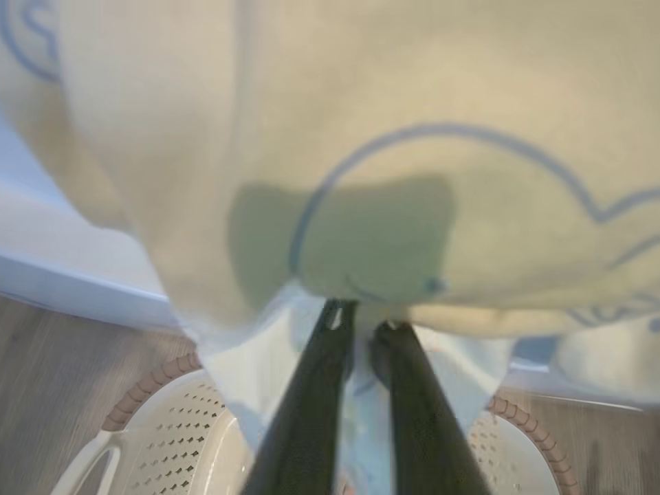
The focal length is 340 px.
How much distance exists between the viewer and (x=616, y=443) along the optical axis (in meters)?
0.335

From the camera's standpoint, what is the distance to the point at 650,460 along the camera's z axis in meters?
0.329

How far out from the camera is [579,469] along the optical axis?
32.7 centimetres

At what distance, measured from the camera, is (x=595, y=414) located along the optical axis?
0.344 m
